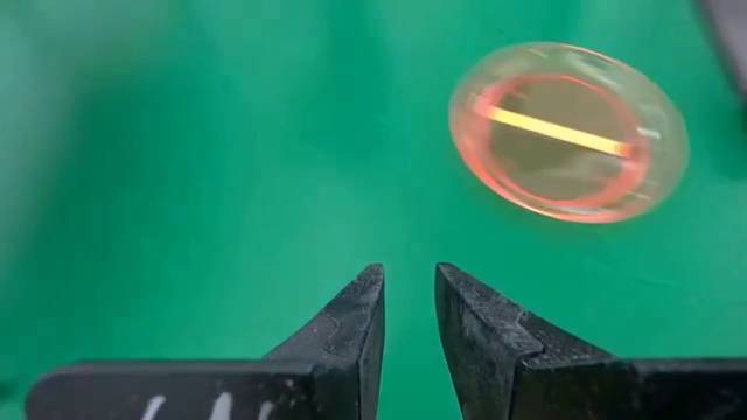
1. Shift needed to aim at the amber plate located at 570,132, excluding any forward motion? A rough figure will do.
14 centimeters right; 1 centimeter up
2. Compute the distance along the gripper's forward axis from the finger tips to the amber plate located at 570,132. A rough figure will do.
~21 centimeters
